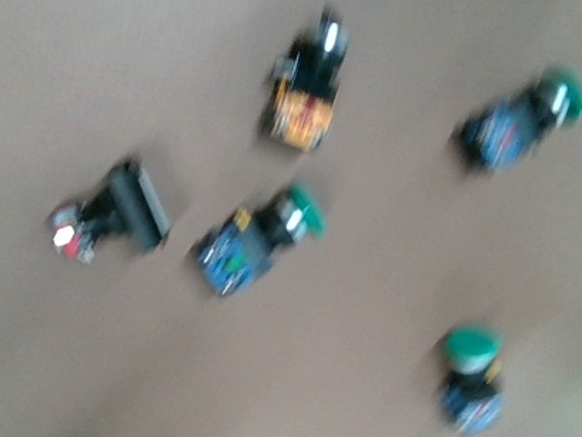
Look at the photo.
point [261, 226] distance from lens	13.4 inches
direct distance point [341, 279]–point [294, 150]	3.9 inches
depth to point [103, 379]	13.8 inches
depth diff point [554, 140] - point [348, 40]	2.9 inches
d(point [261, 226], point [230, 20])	4.8 inches
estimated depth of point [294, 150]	14.2 inches
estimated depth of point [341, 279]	15.5 inches
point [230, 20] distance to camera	13.0 inches
